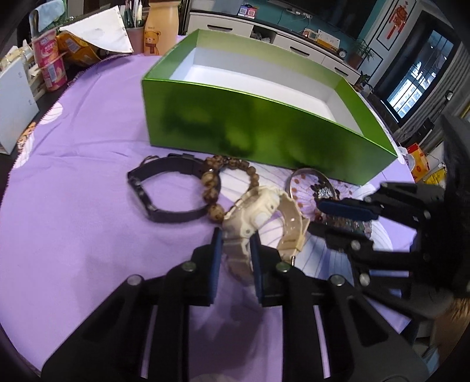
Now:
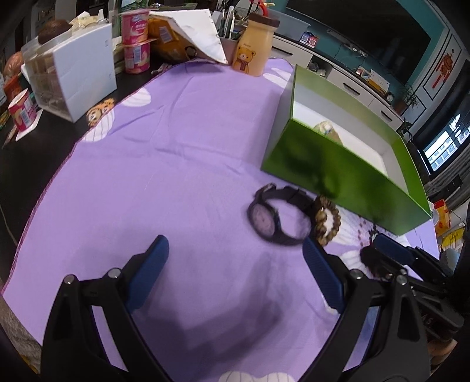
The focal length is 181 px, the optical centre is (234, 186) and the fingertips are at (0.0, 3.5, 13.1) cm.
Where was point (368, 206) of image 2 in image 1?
[306, 157]
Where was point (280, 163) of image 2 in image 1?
[170, 132]
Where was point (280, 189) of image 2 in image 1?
[162, 159]
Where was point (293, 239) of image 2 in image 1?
[177, 214]
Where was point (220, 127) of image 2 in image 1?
[115, 115]
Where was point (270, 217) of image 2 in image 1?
[136, 194]
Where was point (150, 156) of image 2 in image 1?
[53, 164]
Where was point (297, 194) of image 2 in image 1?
[183, 159]
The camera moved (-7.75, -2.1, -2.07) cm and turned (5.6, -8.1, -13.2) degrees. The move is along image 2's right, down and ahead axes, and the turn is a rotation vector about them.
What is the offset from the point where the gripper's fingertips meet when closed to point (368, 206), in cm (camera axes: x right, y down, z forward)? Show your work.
In image 1: (306, 157)
Lens distortion: too large to triangulate
Estimated depth ≈ 17.8 cm
Right of the camera ≈ 16.6 cm
Down from the camera ≈ 2.5 cm
Offset = (right, down, depth) - fingertips = (16.6, 2.5, 17.8) - (0.0, 3.5, 13.1) = (16.6, -1.0, 4.7) cm
Is that point where the fingertips would close? no
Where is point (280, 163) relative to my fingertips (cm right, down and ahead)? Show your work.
In image 1: (170, 132)
Lens distortion: too large to triangulate
Estimated depth ≈ 17.6 cm
Right of the camera = (x - centre x) * depth / focal length = (280 - 234) * 17.6 / 181 = 4.5 cm
Down from the camera = (y - centre y) * depth / focal length = (163 - 186) * 17.6 / 181 = -2.2 cm
Offset = (right, down, depth) - fingertips = (4.5, -2.2, 17.6) - (0.0, 3.5, 13.1) = (4.5, -5.7, 4.5) cm
Is that point where the fingertips would close? no
